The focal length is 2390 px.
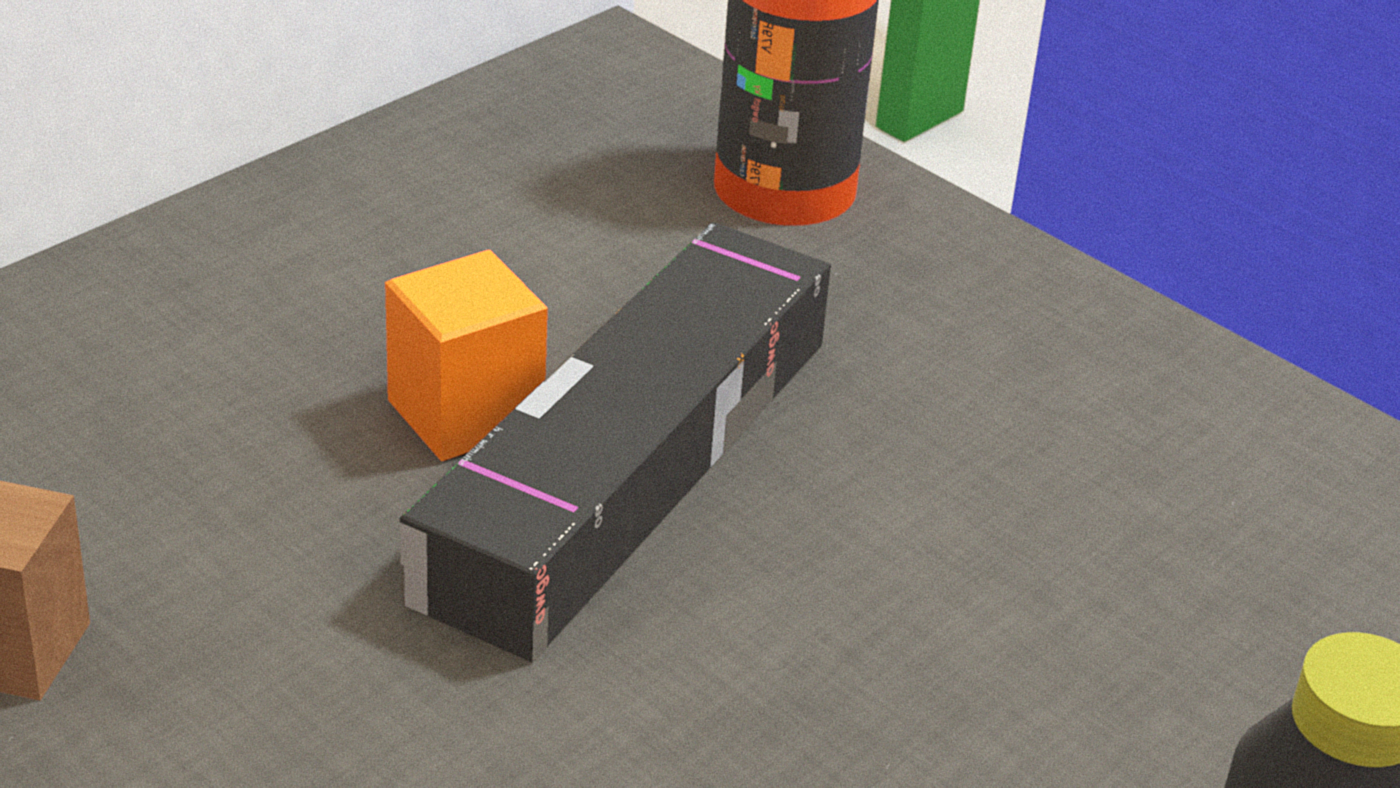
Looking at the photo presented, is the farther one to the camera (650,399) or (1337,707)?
(650,399)

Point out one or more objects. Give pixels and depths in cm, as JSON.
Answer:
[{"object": "block", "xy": [462, 349], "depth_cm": 73.3}]

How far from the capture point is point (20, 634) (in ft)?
2.128

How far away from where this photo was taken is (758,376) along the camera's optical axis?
771 millimetres

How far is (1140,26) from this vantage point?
4.080 ft

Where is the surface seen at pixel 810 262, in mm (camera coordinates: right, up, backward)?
(37, 44, -795)

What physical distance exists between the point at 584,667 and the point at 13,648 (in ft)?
0.519

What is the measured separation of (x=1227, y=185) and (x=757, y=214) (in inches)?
17.73

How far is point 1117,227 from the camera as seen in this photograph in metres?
1.311

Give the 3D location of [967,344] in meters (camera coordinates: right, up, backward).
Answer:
(0.092, 0.017, -0.824)

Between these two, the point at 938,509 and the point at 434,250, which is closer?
the point at 938,509

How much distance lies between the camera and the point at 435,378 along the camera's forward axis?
29.04 inches

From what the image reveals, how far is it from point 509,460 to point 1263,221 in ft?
2.125

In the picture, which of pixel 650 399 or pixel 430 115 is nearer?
pixel 650 399

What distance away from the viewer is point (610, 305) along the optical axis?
0.830 m

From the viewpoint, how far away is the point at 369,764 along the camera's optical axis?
0.651 metres

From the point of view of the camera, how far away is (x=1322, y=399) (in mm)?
811

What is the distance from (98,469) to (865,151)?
0.329 meters
